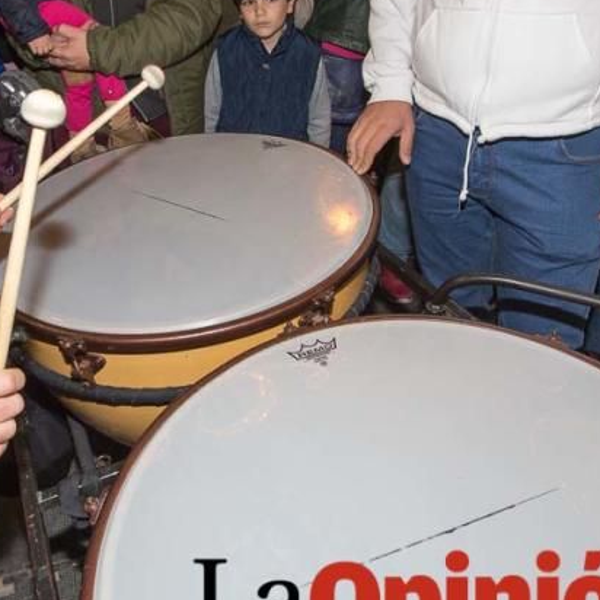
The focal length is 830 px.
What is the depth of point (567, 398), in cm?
98.4
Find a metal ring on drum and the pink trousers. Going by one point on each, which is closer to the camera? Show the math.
Metal ring on drum: at (184, 262), depth ≈ 126.2 cm
Pink trousers: at (79, 91), depth ≈ 199.7 cm
Depths: 126.2 < 199.7
Closer: metal ring on drum
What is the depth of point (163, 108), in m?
2.047
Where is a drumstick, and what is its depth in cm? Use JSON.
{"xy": [9, 297], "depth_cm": 81.9}
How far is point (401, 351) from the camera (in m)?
1.064
